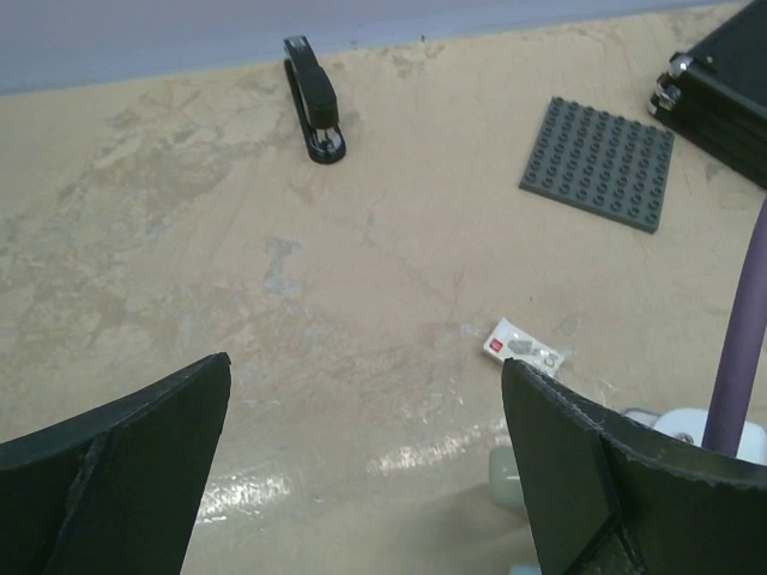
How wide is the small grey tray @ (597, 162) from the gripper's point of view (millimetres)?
124

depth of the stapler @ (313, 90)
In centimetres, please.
40.7

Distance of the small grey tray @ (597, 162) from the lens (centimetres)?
44.3

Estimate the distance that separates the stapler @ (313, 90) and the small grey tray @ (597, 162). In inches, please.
10.7

